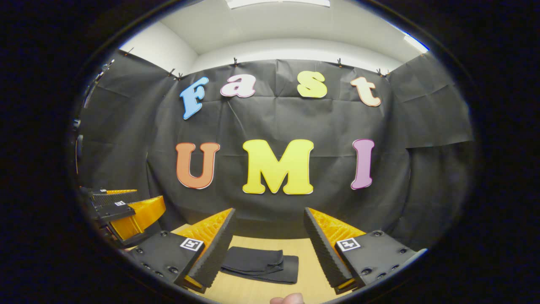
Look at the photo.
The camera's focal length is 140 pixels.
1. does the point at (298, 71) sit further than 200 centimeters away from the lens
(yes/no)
No.
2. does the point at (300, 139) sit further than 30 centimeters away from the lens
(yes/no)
Yes.
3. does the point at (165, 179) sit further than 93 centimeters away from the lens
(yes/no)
No.
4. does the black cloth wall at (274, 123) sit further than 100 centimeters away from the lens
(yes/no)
No.
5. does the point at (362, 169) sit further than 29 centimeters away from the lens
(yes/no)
Yes.
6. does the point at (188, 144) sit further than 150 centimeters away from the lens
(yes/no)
No.
